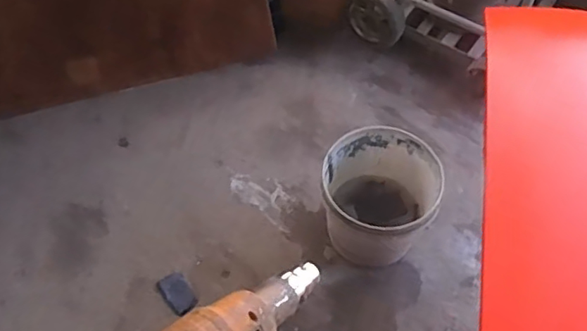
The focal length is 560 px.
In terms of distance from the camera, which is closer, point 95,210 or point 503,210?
point 503,210

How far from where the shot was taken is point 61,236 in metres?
1.59

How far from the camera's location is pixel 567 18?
1123 mm

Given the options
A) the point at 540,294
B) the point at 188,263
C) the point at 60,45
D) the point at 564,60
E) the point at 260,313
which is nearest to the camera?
the point at 260,313

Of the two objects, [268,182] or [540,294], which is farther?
[268,182]

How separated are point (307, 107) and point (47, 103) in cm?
84.0

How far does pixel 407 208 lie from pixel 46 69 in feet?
3.95

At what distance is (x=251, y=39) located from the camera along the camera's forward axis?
1.94 metres

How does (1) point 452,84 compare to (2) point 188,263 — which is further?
(1) point 452,84

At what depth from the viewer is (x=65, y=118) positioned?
5.841 feet

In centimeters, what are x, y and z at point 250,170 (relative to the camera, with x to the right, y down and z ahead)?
(-13.2, 1.4, 173.6)

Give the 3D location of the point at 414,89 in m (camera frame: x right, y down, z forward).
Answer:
(0.403, -0.253, 1.867)

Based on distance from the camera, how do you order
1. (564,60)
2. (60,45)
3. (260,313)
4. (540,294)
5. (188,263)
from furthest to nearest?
(60,45) > (188,263) > (564,60) > (540,294) > (260,313)

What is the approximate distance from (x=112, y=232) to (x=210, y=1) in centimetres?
83.9

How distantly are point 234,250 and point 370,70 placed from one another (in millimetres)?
812

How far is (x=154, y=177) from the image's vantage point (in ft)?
5.57

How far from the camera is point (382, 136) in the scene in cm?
148.8

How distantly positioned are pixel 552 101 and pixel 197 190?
1.04 meters

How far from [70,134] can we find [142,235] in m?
0.43

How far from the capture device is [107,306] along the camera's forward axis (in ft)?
4.95

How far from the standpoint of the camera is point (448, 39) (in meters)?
1.93

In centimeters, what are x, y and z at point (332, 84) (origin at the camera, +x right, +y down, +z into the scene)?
(13.3, -27.4, 189.9)

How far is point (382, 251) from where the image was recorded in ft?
5.19
